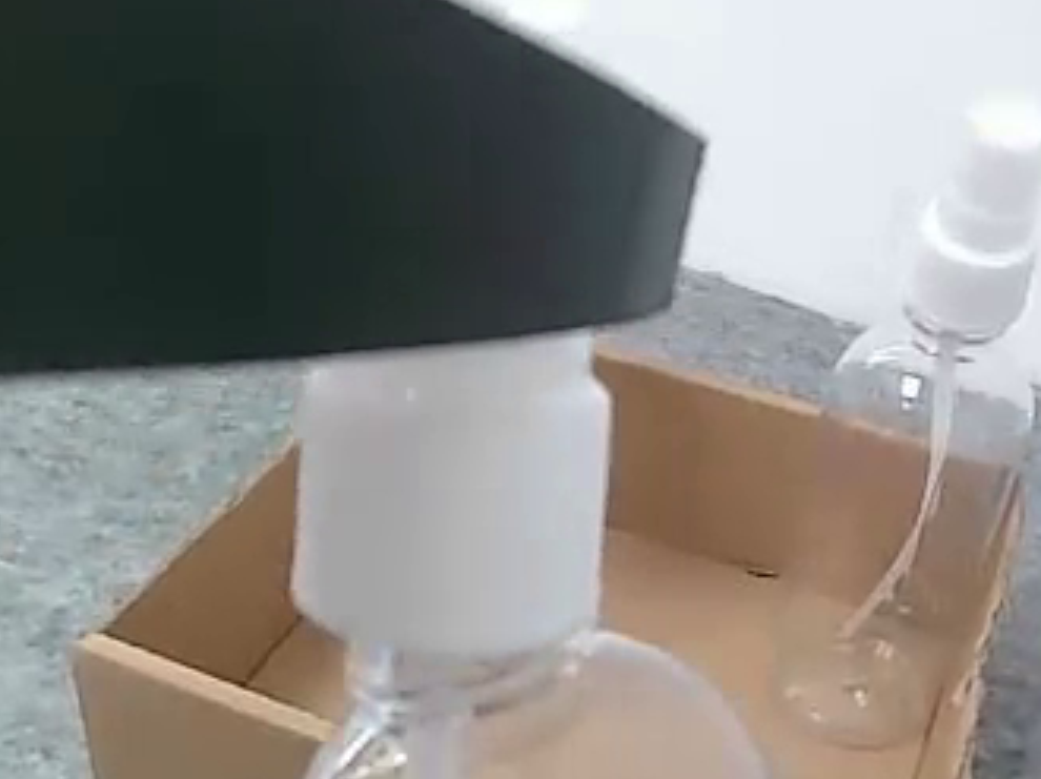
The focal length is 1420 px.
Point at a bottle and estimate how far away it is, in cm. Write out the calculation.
Pixel: (925, 398)
Endpoints: (824, 398), (1027, 443)
Span in pixels = sqrt((1027 - 824)**2 + (443 - 398)**2) = 208 px
Actual span ~ 4.3 cm
Depth = focal length * actual span / span in pixels = 1420 * 4.3 / 208 = 29.4 cm
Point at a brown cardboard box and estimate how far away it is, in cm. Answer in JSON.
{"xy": [209, 692], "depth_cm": 25.1}
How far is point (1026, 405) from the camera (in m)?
0.290
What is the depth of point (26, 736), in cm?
31.2
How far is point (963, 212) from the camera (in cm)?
25.4
